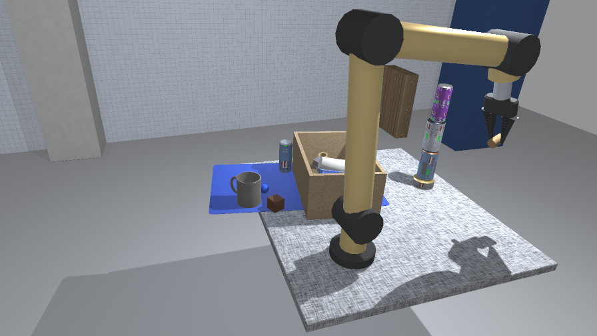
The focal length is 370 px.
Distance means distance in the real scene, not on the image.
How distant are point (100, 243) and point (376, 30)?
89.89 inches

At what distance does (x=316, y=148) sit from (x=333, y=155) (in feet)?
0.27

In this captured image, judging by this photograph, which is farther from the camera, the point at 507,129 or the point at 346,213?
the point at 507,129

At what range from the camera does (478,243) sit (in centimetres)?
118.3

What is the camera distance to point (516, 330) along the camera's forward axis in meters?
1.91

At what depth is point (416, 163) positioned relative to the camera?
169.9 centimetres

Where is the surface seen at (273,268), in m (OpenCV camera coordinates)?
(-0.151, 0.606, 2.228)

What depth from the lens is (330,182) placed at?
1.20m

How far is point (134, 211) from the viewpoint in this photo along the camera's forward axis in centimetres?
269.2

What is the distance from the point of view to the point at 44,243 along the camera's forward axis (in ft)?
7.66

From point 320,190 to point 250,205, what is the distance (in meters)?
0.26

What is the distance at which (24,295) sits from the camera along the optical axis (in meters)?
1.96

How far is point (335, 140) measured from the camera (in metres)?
1.54

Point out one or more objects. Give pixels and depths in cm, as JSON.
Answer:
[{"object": "cup", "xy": [331, 164], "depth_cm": 135.3}, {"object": "can", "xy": [427, 165], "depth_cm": 144.1}, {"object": "mug", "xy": [248, 190], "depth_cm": 126.8}, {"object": "block", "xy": [275, 203], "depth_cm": 126.4}]

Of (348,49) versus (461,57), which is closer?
(348,49)

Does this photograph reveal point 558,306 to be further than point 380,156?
Yes

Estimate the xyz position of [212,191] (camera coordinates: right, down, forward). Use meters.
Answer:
(-0.324, 0.087, 1.394)

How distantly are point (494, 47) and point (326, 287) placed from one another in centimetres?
74.2
